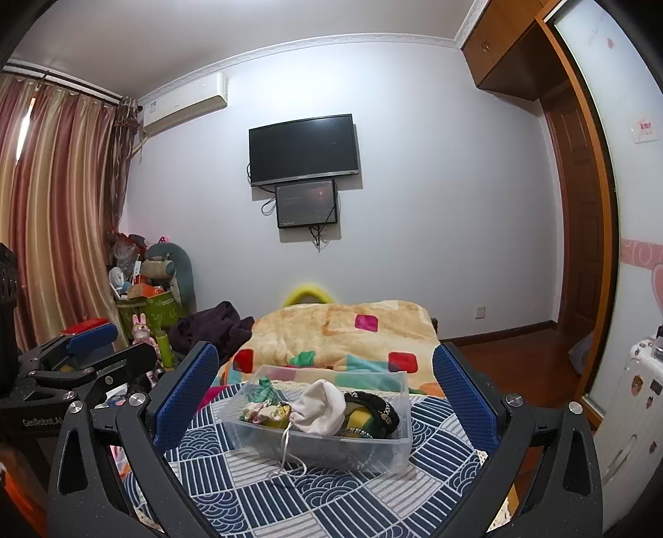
The depth at the point at (348, 141) is 1.50 meters.
Of the point at (300, 488) and the point at (485, 203), the more distant from the viewpoint is the point at (485, 203).
The point at (238, 316) appears at a camera distance of 1.04 meters.
The point at (264, 359) is at a depth of 0.80 meters.
The distance separating the point at (348, 141) and the point at (483, 136) is roughly 1.05 meters.
Seen from the camera, the point at (483, 136) lies at a depth of 1.43 meters.
The camera sees the point at (479, 95) at a depth of 1.36 meters.
